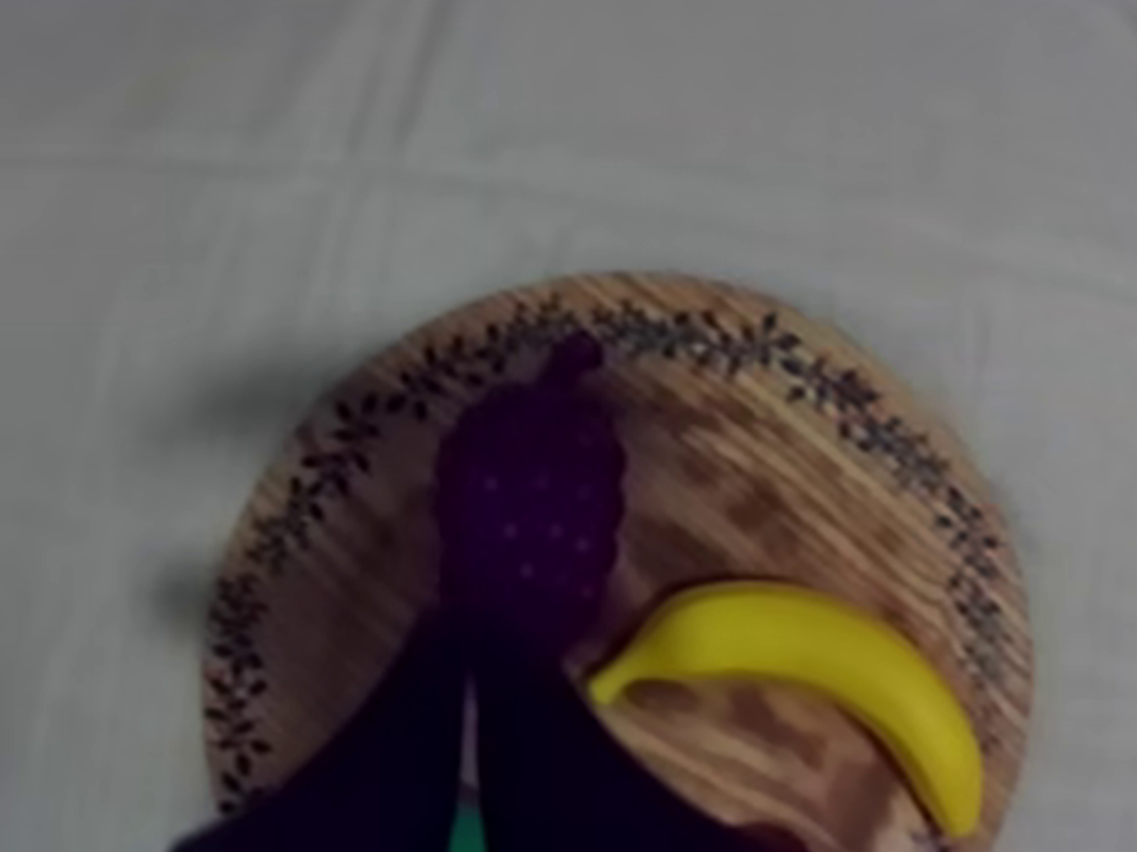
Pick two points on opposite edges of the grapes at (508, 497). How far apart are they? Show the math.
True size ≈ 6.0 cm
Endpoints: (435, 497), (622, 497)
Size in the image = 622 - 435 = 187 px
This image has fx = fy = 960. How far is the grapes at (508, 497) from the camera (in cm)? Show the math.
Distance = focal length * true size / size in the image = 960 * 6.0 / 187 = 30.8 cm
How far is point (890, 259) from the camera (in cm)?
35.3
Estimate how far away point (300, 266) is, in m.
0.369
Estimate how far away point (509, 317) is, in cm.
34.9
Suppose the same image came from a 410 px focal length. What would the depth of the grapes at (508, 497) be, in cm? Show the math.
Distance = focal length * true size / size in the image = 410 * 6.0 / 187 = 13.2 cm
